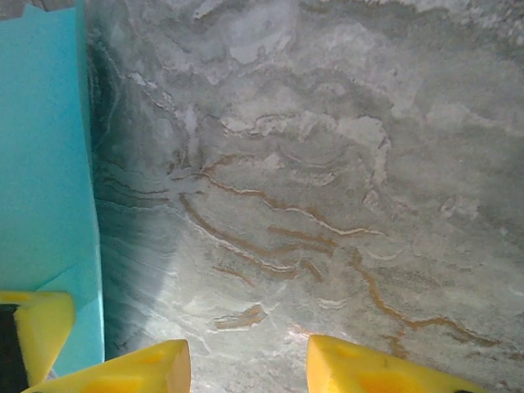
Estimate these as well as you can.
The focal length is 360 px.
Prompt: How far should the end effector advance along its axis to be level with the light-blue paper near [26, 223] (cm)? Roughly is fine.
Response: Approximately 7 cm.

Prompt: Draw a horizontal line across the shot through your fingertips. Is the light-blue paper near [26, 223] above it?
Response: Yes.

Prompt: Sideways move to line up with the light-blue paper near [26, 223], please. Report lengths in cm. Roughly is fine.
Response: About 9 cm left, I think.

